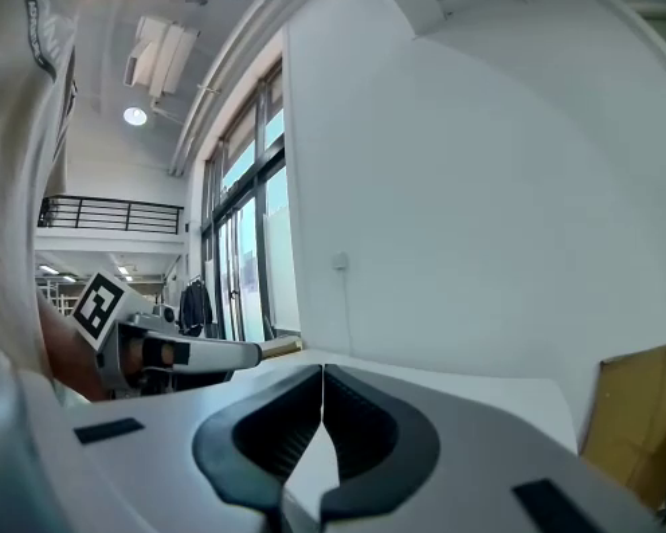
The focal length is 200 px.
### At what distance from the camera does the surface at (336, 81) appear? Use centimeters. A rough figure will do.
101

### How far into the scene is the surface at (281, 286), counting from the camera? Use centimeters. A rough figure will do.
182

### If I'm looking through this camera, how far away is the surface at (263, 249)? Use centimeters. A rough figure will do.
197

